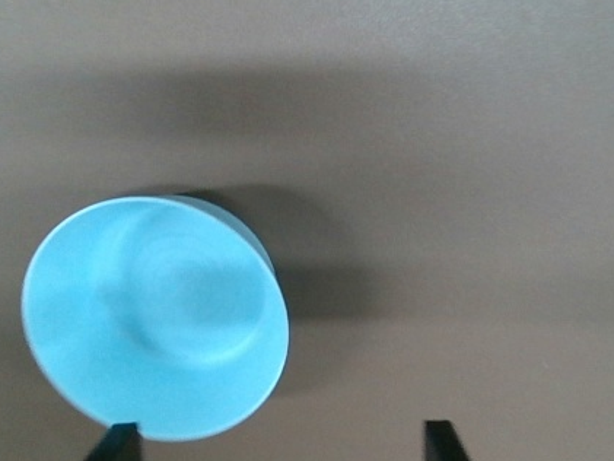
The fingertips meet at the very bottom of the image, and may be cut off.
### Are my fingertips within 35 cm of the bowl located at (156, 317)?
Yes

